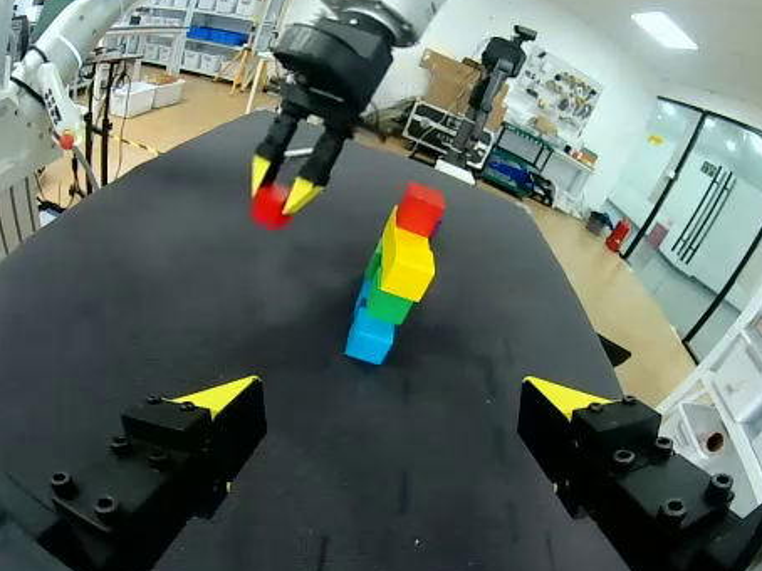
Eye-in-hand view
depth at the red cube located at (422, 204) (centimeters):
27.8
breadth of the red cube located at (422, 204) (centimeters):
3.3
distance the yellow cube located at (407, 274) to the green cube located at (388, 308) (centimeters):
3.5
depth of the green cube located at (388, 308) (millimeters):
268
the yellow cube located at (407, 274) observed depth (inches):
9.8
